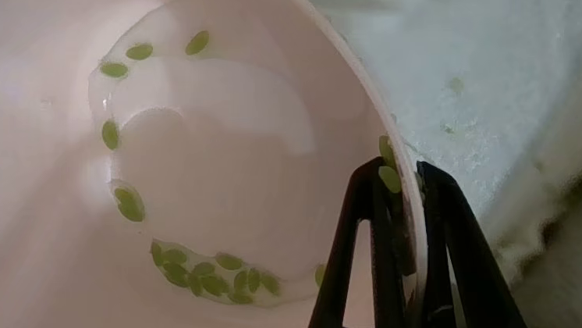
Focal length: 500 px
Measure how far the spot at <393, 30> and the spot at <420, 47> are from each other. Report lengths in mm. 25
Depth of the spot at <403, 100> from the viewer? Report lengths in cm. 39.7
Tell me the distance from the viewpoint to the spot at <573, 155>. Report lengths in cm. 35.1
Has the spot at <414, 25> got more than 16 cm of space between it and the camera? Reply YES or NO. YES
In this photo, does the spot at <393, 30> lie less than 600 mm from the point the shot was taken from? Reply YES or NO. YES
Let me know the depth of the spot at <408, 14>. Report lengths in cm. 38.4
